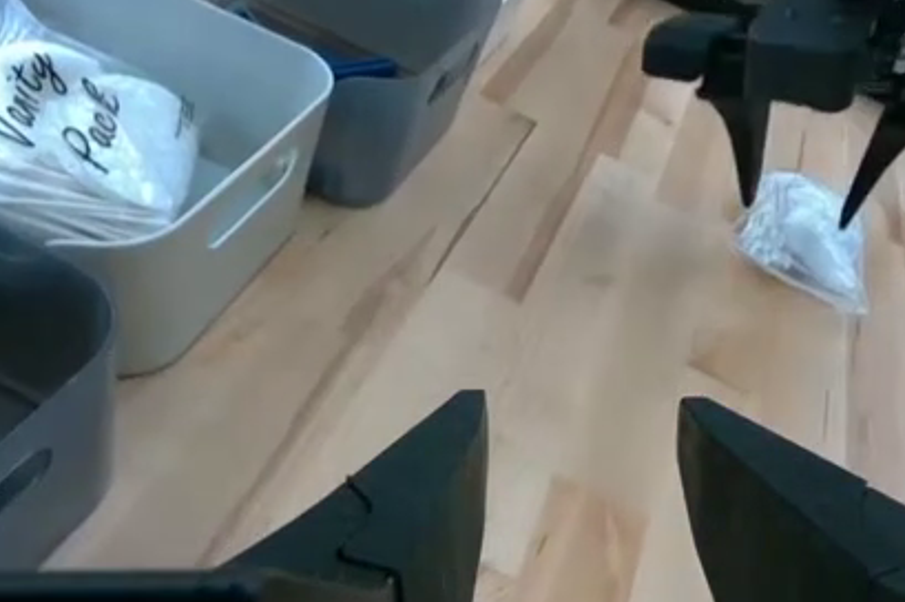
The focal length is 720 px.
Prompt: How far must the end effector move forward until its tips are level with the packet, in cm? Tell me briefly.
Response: About 31.9 centimeters, forward only.

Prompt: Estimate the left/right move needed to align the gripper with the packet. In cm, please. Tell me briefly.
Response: Around 16.0 centimeters to the right.

